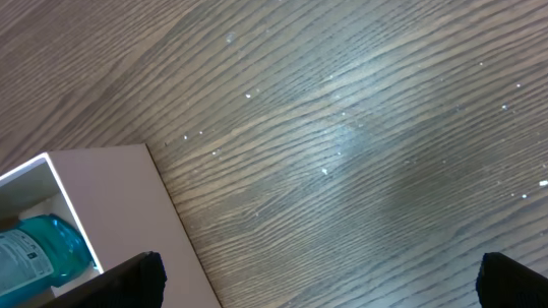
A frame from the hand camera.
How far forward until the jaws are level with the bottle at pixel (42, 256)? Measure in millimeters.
167 mm ahead.

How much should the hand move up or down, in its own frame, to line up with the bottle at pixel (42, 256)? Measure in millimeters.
The gripper should go 150 mm down.

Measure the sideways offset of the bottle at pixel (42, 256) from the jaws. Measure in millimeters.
Approximately 262 mm left.

